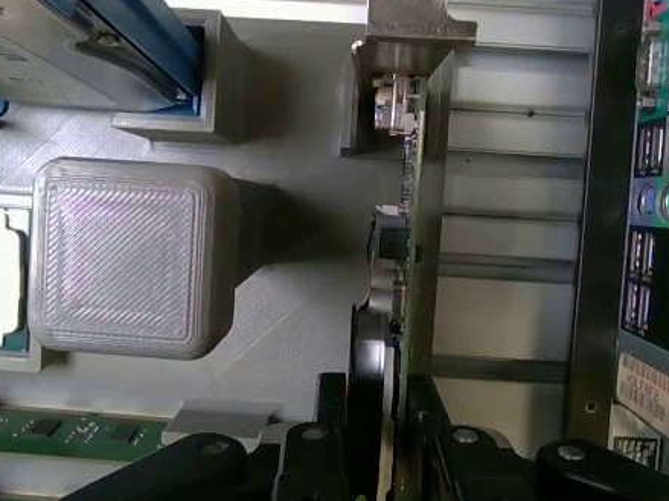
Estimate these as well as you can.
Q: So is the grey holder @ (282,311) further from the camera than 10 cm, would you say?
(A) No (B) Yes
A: B
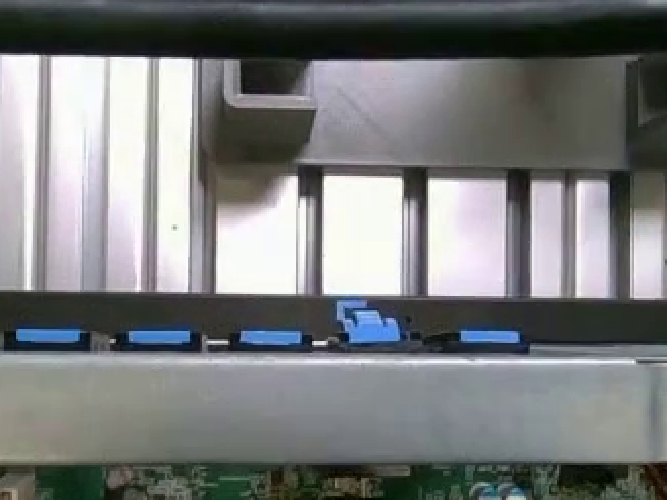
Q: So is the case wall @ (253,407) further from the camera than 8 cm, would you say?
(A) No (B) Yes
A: B
